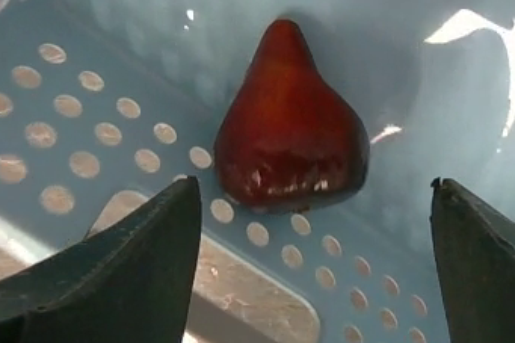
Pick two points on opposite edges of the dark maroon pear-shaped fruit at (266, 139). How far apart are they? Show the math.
Physical span ~ 4.5 cm
Opposite edges: (216, 173), (335, 93)
Apparent span = sqrt((335 - 216)**2 + (173 - 93)**2) = 143 px
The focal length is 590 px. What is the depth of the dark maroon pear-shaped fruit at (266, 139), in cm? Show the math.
Depth = focal length * physical span / apparent span = 590 * 4.5 / 143 = 18.6 cm
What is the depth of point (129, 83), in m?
0.21
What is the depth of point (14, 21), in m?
0.18
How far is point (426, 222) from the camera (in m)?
0.24
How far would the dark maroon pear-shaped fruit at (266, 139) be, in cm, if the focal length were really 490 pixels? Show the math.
Depth = focal length * physical span / apparent span = 490 * 4.5 / 143 = 15.4 cm
